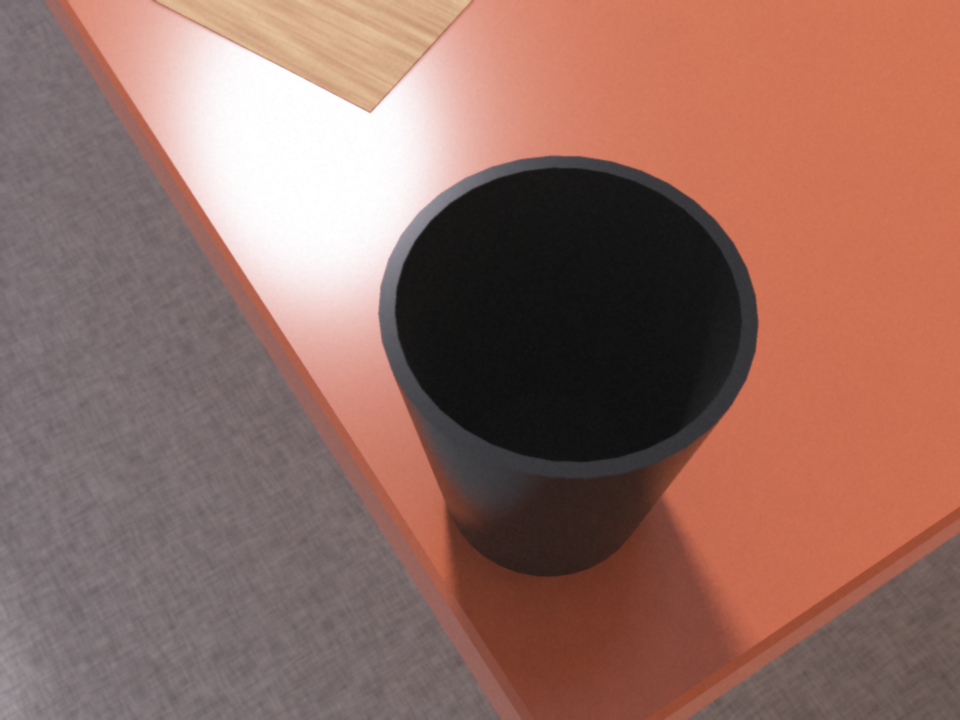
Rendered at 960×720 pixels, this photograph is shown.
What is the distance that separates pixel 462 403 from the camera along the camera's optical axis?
0.279m

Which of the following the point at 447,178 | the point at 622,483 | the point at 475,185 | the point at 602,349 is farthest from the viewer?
the point at 447,178

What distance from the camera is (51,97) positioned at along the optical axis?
1217 millimetres

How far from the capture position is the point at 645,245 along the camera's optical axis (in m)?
0.245

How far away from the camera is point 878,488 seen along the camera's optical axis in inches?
11.32

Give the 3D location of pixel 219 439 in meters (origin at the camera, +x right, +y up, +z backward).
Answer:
(-0.222, -0.068, -1.031)

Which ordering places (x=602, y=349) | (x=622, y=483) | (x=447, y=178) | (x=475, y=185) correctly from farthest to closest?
(x=447, y=178)
(x=602, y=349)
(x=475, y=185)
(x=622, y=483)

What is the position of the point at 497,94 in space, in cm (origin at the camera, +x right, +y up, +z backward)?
(0.5, 7.6, -34.7)

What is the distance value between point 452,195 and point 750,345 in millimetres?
63

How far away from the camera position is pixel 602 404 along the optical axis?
290mm

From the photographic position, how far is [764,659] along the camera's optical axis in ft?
0.928

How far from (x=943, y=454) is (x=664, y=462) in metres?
0.117

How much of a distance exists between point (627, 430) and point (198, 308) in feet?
2.828

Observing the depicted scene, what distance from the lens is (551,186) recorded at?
0.239m

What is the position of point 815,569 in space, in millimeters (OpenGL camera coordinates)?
(77, -48, -277)

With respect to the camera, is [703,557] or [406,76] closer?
[703,557]

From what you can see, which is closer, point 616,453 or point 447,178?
point 616,453

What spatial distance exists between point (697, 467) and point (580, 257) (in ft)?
0.218

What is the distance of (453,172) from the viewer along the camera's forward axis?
0.333 m

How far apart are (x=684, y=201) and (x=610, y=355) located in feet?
0.176

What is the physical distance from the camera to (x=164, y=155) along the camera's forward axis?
0.336 meters

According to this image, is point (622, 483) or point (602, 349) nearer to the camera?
point (622, 483)

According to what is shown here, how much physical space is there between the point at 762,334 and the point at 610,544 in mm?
80
